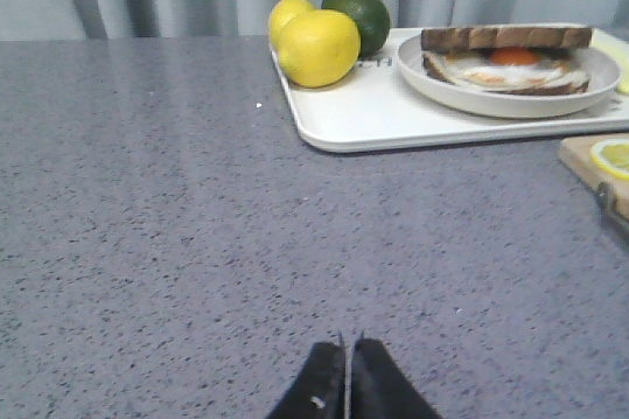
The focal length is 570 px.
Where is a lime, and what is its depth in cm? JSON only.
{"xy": [370, 13], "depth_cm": 55.7}
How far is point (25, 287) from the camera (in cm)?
29.6
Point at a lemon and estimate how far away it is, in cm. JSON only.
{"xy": [627, 159], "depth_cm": 38.6}
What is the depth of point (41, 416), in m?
0.233
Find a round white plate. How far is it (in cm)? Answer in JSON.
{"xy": [603, 69], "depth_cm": 53.0}
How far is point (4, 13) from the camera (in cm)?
60.2
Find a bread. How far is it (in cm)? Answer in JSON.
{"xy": [440, 40], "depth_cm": 51.1}
